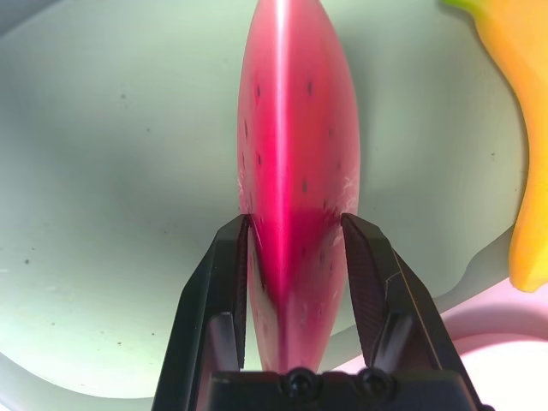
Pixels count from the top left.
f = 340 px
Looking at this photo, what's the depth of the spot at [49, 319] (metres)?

0.151 m

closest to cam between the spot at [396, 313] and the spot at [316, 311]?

the spot at [396, 313]

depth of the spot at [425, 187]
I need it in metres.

0.158 m

